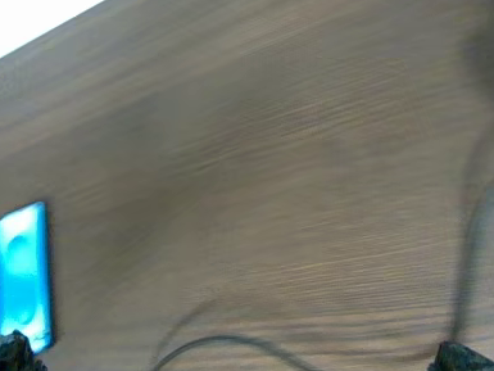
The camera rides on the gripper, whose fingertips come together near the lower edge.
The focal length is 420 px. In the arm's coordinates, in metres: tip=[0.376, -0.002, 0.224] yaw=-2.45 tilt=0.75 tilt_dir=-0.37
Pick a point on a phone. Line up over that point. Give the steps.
Phone: pixel (22, 234)
Spot straight below the gripper: (370, 316)
Gap right in the picture ≈ -0.373 m
Gap up in the picture ≈ 0.078 m
Picture right, in the arm's axes = (cos(yaw), sin(yaw)) = (cos(-2.45), sin(-2.45)) = (-0.770, -0.638)
Picture up, in the arm's axes = (-sin(yaw), cos(yaw)) = (0.638, -0.770)
Move = gap right · picture right + gap up · picture up = -0.373 · (-0.770, -0.638) + 0.078 · (0.638, -0.770) = (0.337, 0.178) m
Target = tip + move = (0.376, -0.002) + (0.337, 0.178) = (0.713, 0.176) m
Distance to move = √(0.337² + 0.178²) = 0.381 m
Lined up to begin with (within 0.02 m)? 0.381 ≥ 0.02, so no
